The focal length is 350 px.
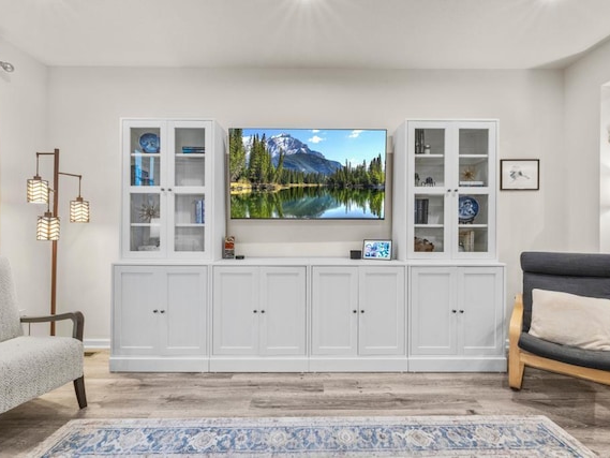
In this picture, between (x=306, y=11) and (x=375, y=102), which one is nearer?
(x=306, y=11)

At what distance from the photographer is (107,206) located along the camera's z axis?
3.41m

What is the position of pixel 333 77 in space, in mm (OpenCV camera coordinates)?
(282, -1465, 3357)

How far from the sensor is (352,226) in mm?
3366

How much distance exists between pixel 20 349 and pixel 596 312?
379cm

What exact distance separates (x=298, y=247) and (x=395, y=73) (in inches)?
75.8

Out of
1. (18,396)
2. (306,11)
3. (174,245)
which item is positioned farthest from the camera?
(174,245)

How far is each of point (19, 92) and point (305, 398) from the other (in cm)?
353

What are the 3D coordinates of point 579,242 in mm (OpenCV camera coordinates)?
(2542, 129, 3169)

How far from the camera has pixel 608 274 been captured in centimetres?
259

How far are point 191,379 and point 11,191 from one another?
2.23 m

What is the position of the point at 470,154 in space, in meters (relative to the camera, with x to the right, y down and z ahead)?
(1.43, -0.64, 2.97)

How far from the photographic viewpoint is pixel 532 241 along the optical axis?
3.35 m

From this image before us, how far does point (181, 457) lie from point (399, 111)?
3.21 m

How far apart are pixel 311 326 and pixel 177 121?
206 cm

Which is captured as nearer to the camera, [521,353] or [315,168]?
[521,353]

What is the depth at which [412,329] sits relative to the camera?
2.89 m

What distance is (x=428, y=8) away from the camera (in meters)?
2.41

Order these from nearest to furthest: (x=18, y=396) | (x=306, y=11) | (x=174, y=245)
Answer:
(x=18, y=396) < (x=306, y=11) < (x=174, y=245)

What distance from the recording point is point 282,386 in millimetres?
2630

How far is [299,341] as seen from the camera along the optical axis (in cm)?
288

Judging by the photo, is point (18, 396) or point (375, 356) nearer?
point (18, 396)

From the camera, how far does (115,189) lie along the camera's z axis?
340 centimetres
